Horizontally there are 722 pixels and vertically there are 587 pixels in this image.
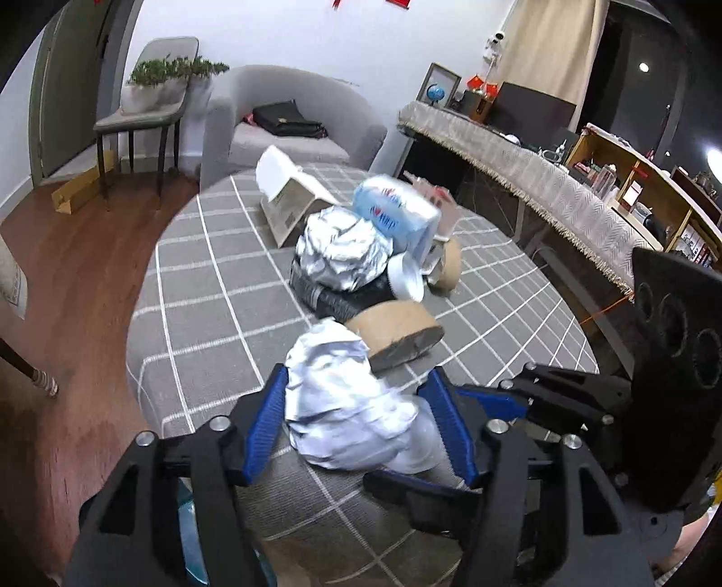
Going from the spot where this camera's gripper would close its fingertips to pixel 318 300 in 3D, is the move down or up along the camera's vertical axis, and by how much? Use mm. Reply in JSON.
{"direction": "up", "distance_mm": 34}

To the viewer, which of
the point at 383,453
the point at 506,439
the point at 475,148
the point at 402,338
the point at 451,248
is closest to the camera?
the point at 506,439

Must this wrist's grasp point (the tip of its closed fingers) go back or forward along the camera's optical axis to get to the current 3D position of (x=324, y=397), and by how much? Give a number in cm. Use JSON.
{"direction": "back", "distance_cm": 3.2}

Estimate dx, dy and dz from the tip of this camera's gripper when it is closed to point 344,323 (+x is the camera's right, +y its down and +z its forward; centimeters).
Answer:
(-0.7, -2.3, 0.8)

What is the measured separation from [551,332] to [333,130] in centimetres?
121.3

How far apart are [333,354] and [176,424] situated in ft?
0.257

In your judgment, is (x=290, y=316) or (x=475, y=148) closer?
(x=290, y=316)

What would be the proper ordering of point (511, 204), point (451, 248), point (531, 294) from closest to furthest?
point (451, 248)
point (531, 294)
point (511, 204)

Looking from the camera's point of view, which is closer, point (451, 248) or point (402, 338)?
point (402, 338)

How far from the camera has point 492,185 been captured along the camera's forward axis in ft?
4.600

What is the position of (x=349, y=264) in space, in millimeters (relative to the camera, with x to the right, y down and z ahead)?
(-5, -18, 145)

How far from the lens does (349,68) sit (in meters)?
1.141

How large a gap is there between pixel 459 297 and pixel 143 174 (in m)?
1.765

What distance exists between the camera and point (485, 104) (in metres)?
1.297

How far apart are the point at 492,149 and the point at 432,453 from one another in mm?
1187

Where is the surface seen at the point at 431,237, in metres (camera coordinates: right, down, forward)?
(0.045, -0.039, 0.165)

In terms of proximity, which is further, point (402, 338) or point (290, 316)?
point (290, 316)

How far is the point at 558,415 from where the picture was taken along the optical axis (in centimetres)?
10.2

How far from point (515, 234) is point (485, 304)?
3.663ft

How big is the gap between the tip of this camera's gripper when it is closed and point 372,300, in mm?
43

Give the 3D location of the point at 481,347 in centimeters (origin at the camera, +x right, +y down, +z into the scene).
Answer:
(9.4, 3.6, 19.7)

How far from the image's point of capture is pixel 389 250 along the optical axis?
165mm

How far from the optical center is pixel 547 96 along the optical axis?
0.920m

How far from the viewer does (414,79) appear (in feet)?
4.137

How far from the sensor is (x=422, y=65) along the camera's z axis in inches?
46.91

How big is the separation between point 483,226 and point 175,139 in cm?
150.3

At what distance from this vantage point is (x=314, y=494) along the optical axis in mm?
94
